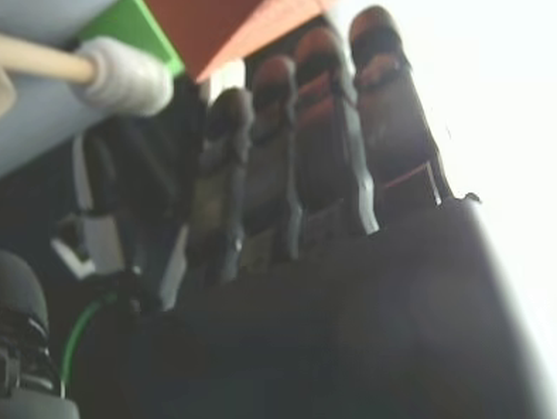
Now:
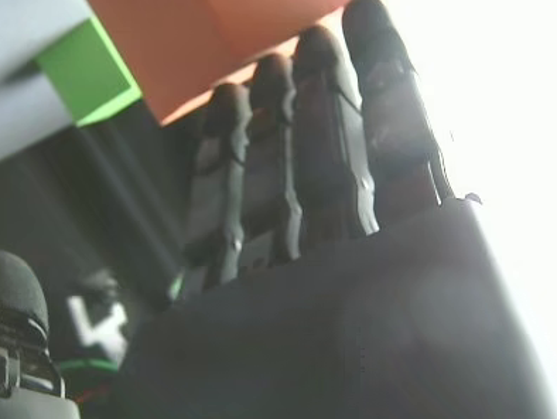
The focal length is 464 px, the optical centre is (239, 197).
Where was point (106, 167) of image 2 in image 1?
[149, 156]
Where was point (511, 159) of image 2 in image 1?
out of view
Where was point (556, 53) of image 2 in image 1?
out of view
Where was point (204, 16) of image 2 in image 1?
out of view
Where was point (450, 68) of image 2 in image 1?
[501, 36]
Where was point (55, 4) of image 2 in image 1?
out of view
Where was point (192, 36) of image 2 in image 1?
out of view
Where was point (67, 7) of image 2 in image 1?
out of view
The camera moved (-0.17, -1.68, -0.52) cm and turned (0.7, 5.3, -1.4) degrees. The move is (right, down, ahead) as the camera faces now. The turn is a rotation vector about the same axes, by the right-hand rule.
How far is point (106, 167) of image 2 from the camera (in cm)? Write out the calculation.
Match in image 1: (149, 156)
Lens distortion: small
With the camera's turn undone = (149, 156) rotated by (-0.7, -5.3, 1.4) degrees = (105, 158)
Parallax in y = 158 - 167 = -9 px, too small to triangulate
Estimated depth ≈ 88.8 cm
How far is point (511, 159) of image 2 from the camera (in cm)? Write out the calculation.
Match in image 1: out of view, so can't triangulate
Estimated depth ≈ 67.5 cm
